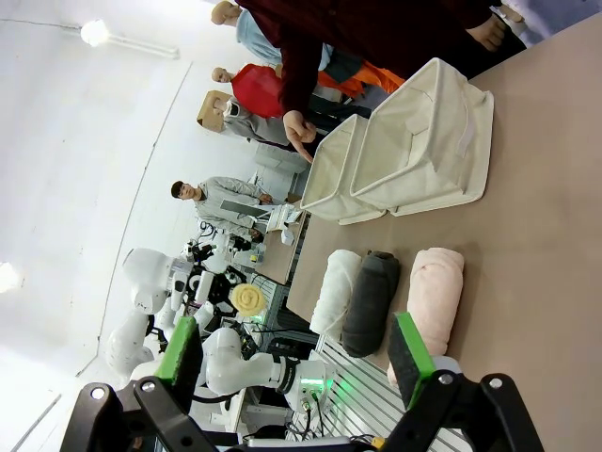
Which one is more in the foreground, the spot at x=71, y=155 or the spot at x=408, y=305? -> spot at x=408, y=305
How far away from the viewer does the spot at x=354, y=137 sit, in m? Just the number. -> 0.766
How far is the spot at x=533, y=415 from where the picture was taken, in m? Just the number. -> 0.287
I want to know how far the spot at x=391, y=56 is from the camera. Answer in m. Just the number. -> 0.787
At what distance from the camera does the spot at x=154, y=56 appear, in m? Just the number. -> 4.256
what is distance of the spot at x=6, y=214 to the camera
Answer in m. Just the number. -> 3.519
